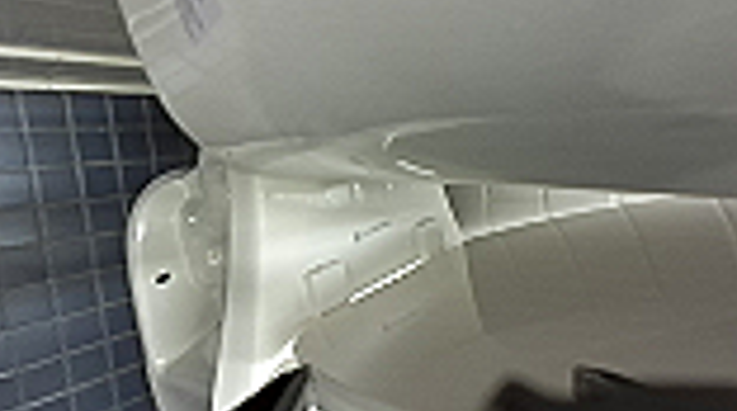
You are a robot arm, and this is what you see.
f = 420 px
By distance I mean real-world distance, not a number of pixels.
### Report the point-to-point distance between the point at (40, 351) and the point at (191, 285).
0.210 m

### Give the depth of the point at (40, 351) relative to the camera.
0.569 m

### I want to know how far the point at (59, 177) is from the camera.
0.603 m

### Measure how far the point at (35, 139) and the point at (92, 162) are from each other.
0.073 m

